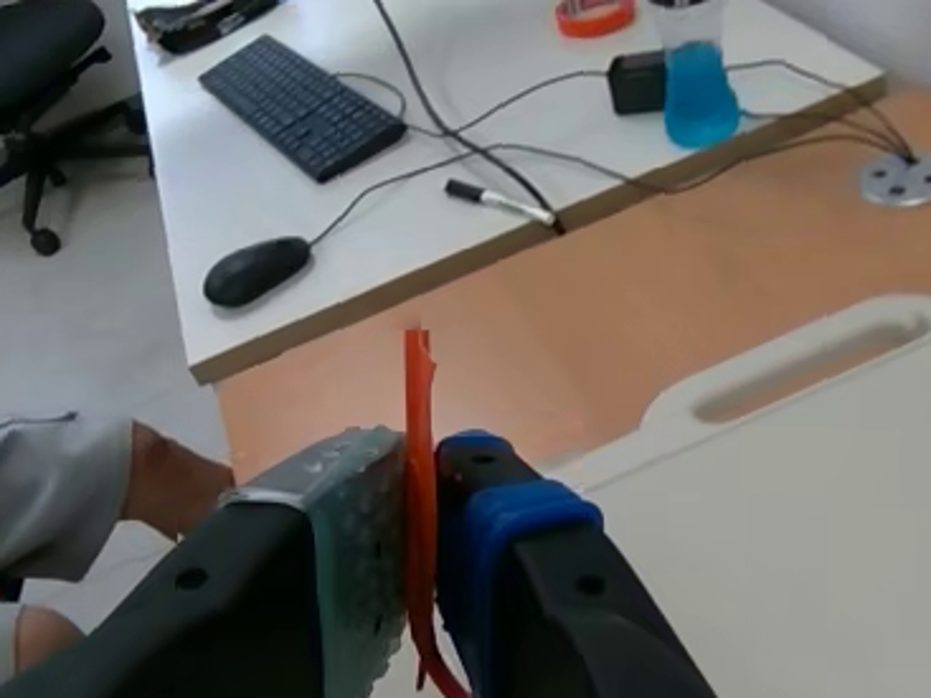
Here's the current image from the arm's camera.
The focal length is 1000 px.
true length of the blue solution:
92 millimetres
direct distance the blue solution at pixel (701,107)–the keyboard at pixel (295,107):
497 millimetres
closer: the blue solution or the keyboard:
The blue solution
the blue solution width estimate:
59 millimetres
